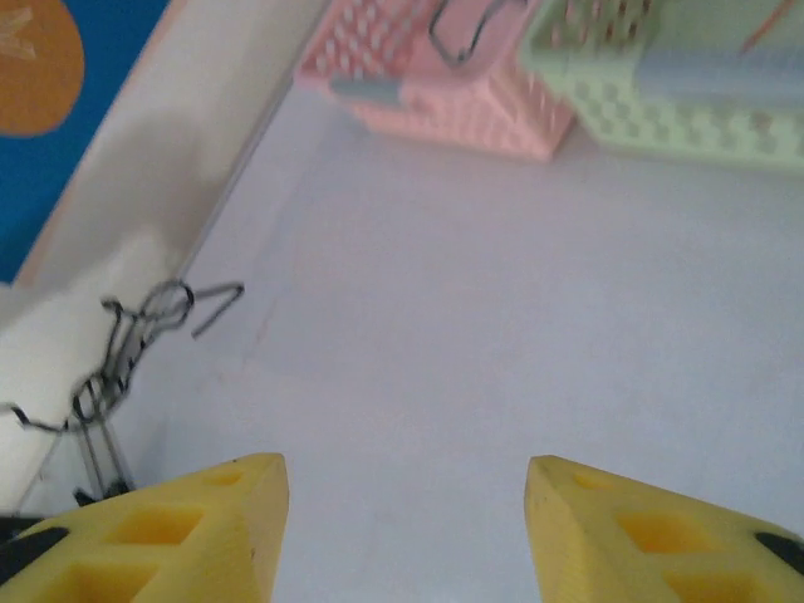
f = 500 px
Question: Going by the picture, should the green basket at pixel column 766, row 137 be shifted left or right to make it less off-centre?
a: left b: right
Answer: a

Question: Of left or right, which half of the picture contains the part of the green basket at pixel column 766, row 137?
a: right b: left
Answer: a

